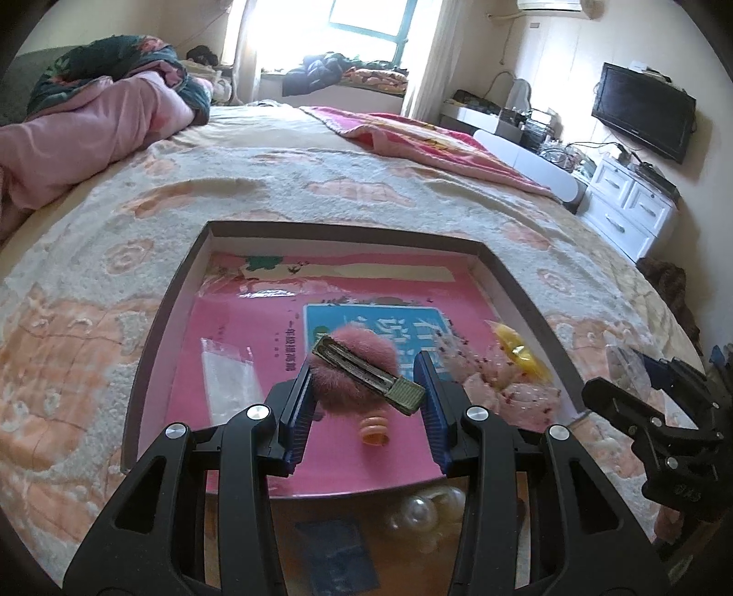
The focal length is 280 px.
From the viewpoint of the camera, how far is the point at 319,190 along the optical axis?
409mm

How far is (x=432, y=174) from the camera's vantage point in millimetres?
581

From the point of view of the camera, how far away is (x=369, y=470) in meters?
0.138

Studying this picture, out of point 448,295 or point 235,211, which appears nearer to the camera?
point 448,295

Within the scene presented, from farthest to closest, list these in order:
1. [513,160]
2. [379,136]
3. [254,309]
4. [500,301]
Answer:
1. [513,160]
2. [379,136]
3. [500,301]
4. [254,309]

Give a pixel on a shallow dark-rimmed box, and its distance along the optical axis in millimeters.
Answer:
(348, 232), 274 millimeters

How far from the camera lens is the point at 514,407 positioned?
149mm

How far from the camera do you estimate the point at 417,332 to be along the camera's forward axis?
0.744 feet

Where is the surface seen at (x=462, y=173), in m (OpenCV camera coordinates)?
(0.268, -0.329, 0.705)

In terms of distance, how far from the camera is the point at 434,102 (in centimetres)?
228.5

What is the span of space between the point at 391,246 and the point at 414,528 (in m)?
0.252

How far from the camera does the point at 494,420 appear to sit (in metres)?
0.072

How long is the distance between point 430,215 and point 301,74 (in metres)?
2.471

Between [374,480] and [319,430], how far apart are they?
0.145 feet

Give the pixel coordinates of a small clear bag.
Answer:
(232,376)

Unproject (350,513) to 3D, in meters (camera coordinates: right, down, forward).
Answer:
(-0.007, 0.102, 0.101)

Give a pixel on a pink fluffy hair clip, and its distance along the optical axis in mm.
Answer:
(353, 362), 101 mm

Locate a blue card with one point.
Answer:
(335, 550)

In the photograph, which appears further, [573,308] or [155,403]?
[573,308]

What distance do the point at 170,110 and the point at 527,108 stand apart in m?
2.641

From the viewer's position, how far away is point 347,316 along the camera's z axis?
22.3 cm
